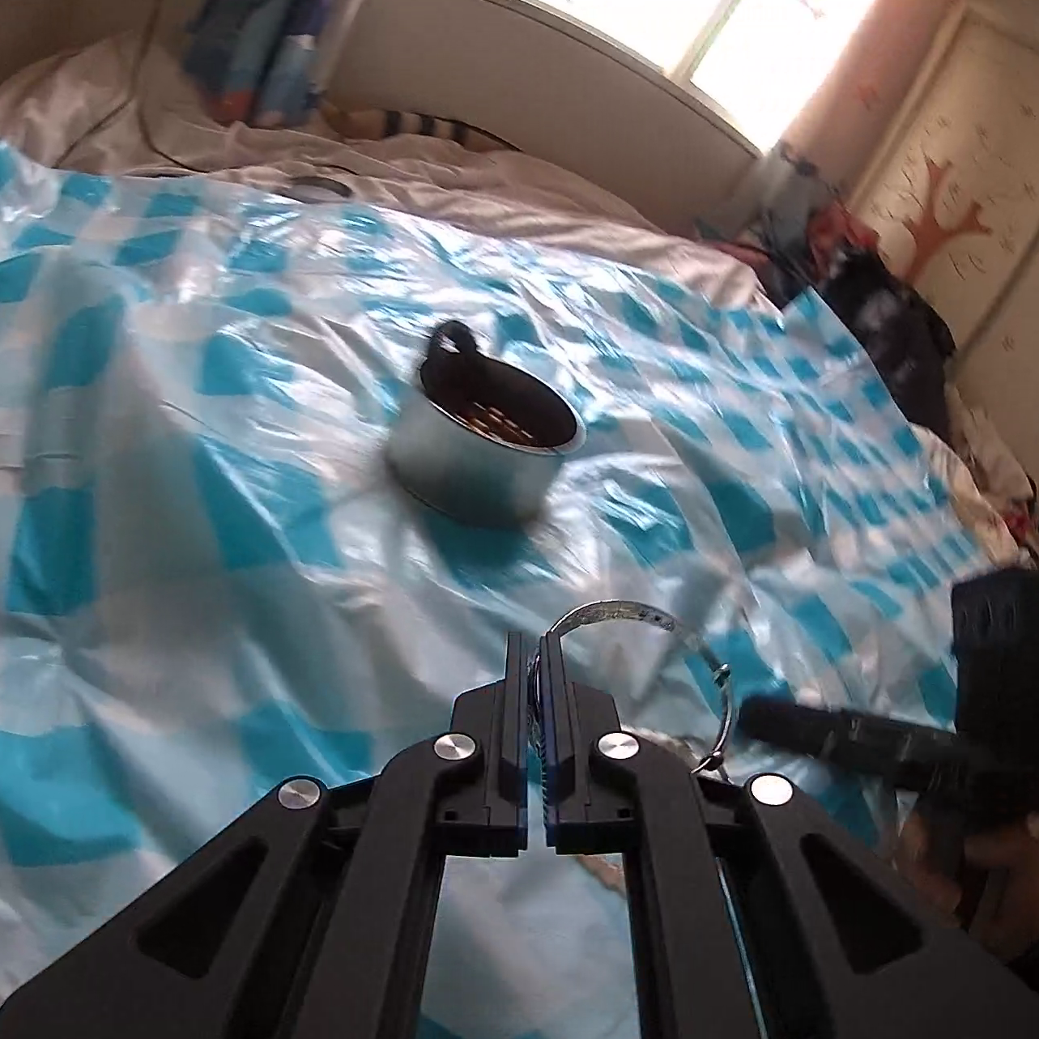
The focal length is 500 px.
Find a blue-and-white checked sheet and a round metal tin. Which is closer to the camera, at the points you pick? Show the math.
Blue-and-white checked sheet: at (202, 496), depth: about 15.1 cm
Round metal tin: at (483, 451), depth: about 22.9 cm
Compare the depths: 15.1 < 22.9
Answer: blue-and-white checked sheet
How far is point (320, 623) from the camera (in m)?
0.149
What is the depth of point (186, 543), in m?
0.148
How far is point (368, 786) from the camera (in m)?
0.072
